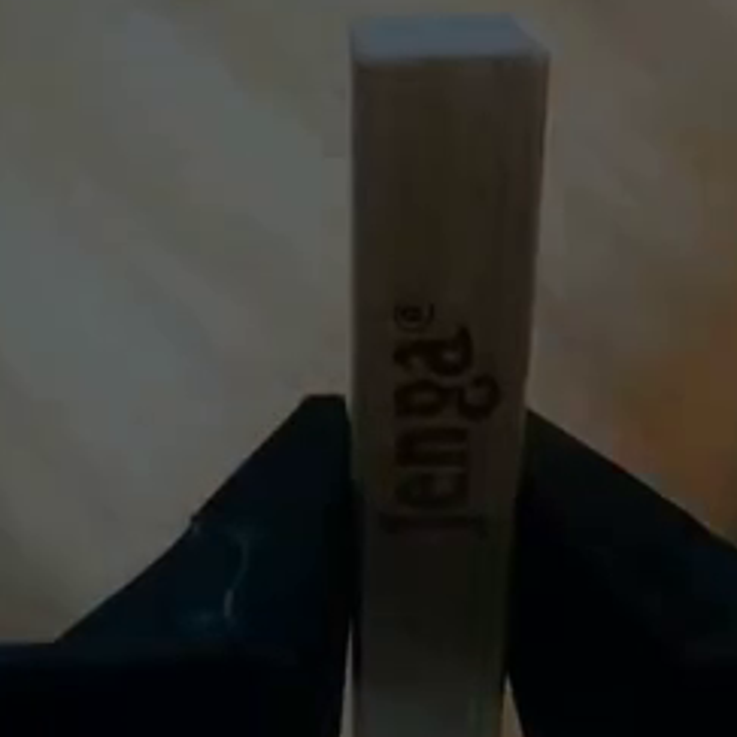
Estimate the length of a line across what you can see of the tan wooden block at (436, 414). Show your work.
Actual size ≈ 1.4 cm
Edge pixels: (350, 414), (526, 416)
Size in pixels = √((526 - 350)² + (416 - 414)²) = 176 px
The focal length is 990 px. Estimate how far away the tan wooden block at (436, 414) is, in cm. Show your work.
Depth = focal length × actual size / size in pixels = 990 × 1.4 / 176 = 7.9 cm
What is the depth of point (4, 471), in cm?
23.0
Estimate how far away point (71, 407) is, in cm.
23.0
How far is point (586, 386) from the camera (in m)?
0.221
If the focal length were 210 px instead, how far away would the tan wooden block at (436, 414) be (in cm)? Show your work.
Depth = focal length × actual size / size in pixels = 210 × 1.4 / 176 = 1.7 cm
